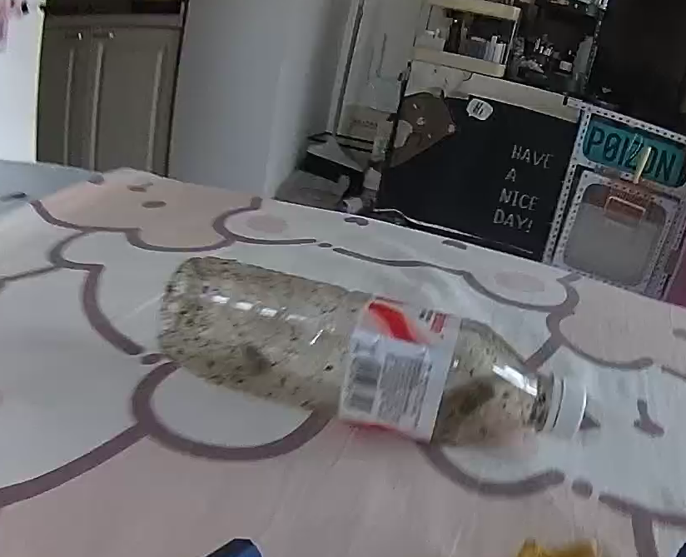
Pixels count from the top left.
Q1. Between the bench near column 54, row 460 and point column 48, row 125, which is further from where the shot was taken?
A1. Point column 48, row 125

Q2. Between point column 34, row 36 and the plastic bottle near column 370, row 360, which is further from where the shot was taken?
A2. Point column 34, row 36

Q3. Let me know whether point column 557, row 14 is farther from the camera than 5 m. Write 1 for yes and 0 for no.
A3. 0

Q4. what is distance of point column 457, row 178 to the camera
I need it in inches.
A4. 83.1 in

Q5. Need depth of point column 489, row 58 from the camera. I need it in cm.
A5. 198.4 cm

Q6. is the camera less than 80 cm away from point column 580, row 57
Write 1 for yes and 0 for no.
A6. 0

